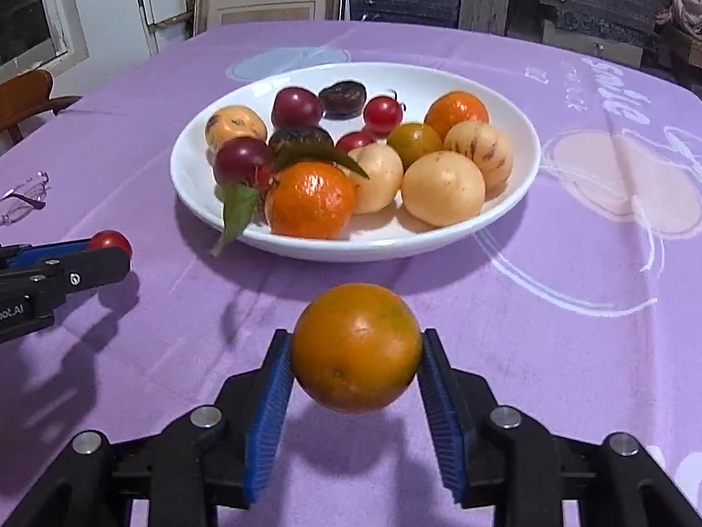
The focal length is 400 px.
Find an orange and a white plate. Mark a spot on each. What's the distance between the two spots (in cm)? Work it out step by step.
Orange: at (358, 338), depth ≈ 10.3 cm
White plate: at (412, 237), depth ≈ 18.1 cm
Difference across the image ≈ 3.7 cm
Depth difference = 18.1 - 10.3 = 7.8 cm
Straight-line distance = √(difference across the image² + depth difference²) = √(3.7² + 7.8²) = 8.6 cm
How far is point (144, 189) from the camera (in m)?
0.293
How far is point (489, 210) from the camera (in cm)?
20.6
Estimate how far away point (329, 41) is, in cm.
57.2
